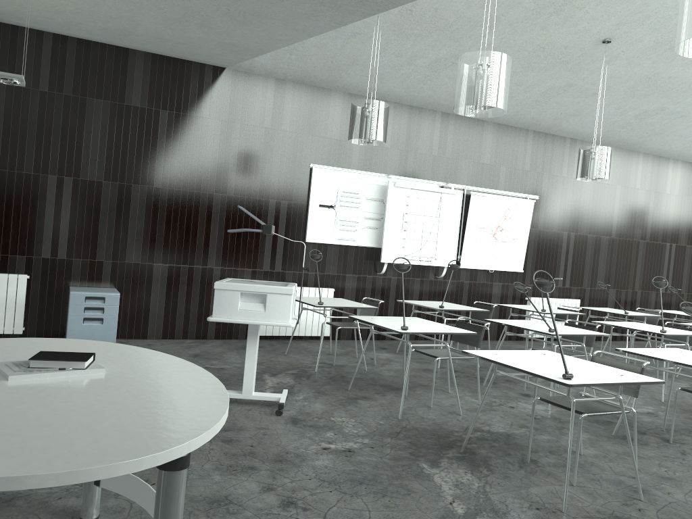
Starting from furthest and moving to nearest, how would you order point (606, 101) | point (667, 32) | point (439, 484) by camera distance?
point (606, 101) → point (667, 32) → point (439, 484)

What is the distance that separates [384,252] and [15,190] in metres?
4.33

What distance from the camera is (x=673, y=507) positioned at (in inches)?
126

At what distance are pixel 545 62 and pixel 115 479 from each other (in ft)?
22.4

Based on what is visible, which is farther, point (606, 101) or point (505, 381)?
point (606, 101)

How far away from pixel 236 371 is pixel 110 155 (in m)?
2.88

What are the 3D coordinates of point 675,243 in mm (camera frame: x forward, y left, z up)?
(10712, -5889, 284)

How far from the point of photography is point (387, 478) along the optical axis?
10.8ft

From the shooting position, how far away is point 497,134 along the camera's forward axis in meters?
8.90

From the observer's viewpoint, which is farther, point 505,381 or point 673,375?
point 505,381

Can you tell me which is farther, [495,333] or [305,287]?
[495,333]

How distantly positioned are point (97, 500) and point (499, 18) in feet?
19.7

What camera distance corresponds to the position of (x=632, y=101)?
845cm

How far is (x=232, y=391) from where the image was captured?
4527mm

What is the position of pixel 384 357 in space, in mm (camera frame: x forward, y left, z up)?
(6932, -442, -1137)

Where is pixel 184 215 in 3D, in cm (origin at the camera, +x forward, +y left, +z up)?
(699, 189, 51)

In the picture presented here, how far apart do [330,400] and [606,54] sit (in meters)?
5.45

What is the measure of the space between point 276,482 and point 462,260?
19.7ft

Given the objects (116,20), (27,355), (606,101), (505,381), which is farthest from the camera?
(606,101)

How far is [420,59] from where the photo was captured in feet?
23.6

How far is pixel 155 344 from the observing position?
6.62 meters

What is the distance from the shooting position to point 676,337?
6.49 meters

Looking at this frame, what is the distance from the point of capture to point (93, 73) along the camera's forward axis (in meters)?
6.53
